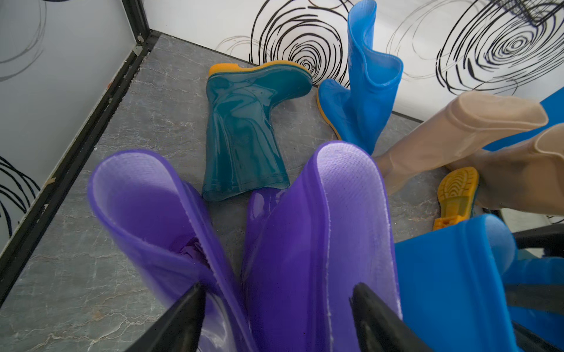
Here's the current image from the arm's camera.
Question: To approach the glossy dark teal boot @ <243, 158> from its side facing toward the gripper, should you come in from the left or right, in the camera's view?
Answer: Right.

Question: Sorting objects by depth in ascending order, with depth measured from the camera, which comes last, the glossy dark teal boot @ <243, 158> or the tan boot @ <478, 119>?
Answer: The glossy dark teal boot.

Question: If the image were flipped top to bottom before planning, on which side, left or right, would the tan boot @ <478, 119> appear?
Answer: Right.

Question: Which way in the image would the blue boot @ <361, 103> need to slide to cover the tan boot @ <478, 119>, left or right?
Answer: Right.

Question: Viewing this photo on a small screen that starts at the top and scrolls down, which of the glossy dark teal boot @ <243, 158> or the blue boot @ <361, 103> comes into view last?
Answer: The glossy dark teal boot.

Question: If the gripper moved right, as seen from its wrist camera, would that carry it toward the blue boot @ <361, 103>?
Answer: Yes.

